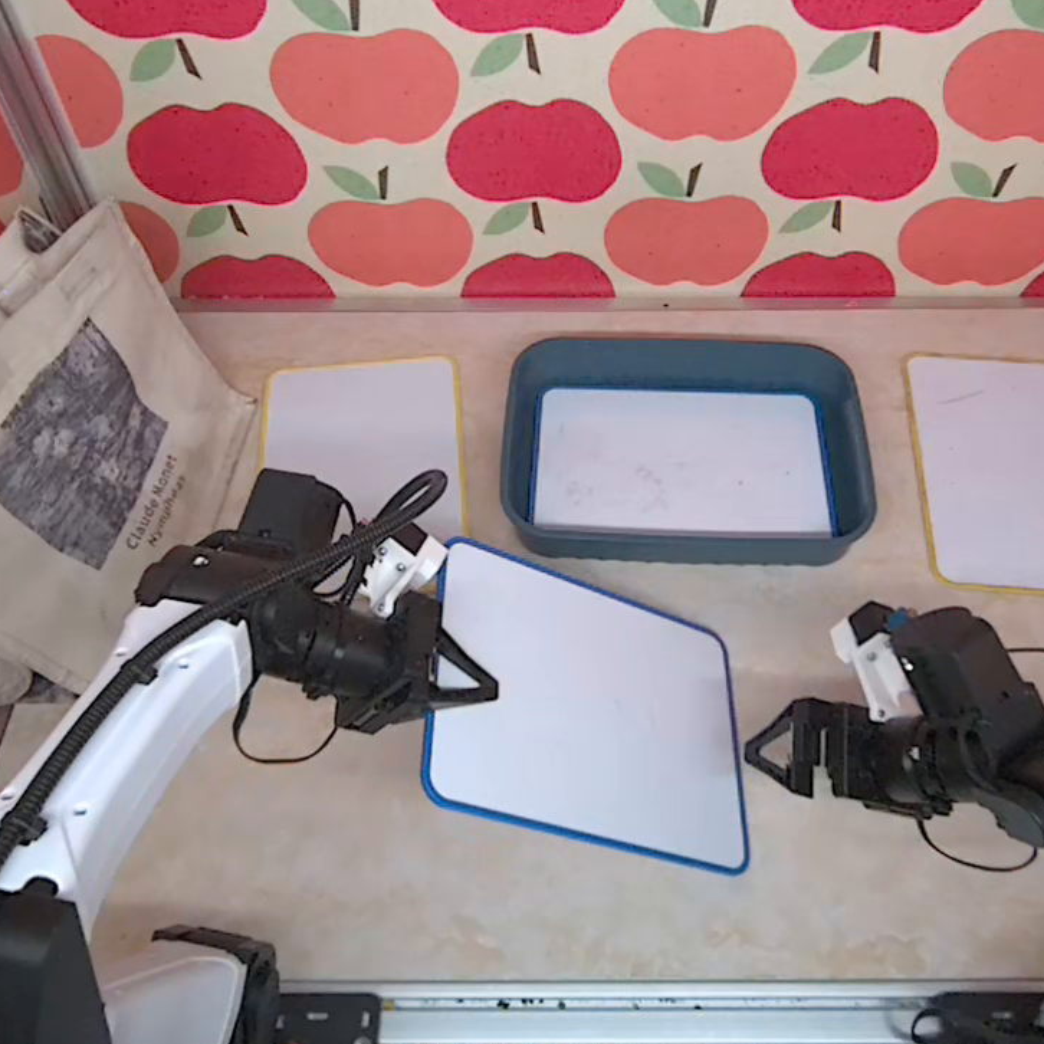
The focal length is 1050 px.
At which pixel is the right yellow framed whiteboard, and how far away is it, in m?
(1026, 486), 1.068 m
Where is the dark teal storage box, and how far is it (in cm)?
(827, 367), 108.6 cm
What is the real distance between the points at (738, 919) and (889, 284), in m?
0.753
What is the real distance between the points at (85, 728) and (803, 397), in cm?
81.3
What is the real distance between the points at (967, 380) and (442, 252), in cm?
61.2
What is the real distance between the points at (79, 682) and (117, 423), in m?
0.228
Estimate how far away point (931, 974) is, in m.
0.791
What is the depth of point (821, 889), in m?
0.826
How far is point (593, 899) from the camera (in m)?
0.823
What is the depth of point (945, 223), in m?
1.187
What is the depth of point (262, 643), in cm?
60.2
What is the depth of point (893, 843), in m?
0.847
